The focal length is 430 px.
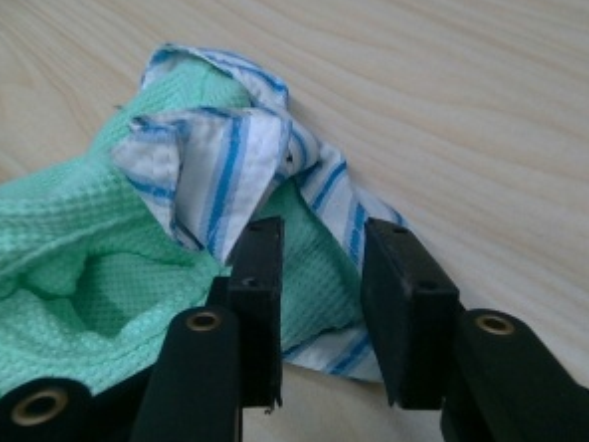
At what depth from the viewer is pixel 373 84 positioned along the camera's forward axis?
0.183 metres

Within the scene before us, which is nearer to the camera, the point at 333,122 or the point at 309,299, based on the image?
the point at 309,299

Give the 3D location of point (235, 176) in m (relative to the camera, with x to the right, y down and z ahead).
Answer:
(-0.015, -0.011, 0.108)

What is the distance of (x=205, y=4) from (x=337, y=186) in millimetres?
147

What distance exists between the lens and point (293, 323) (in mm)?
107

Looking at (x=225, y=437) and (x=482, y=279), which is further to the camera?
(x=482, y=279)

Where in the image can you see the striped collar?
(221, 170)

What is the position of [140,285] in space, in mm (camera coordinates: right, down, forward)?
(-44, 18, 121)

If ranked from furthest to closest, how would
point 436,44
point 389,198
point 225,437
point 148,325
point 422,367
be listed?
point 436,44 > point 389,198 > point 148,325 > point 422,367 > point 225,437

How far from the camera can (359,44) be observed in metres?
0.195

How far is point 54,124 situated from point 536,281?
7.78 inches

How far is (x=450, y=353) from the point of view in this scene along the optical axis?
0.073 m

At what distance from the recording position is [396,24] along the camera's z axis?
0.200 m

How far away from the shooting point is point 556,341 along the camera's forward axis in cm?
12.7

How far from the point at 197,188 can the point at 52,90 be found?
139 mm

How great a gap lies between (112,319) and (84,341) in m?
0.017

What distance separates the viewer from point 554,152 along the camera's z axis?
15.9 centimetres

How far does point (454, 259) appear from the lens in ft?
0.466
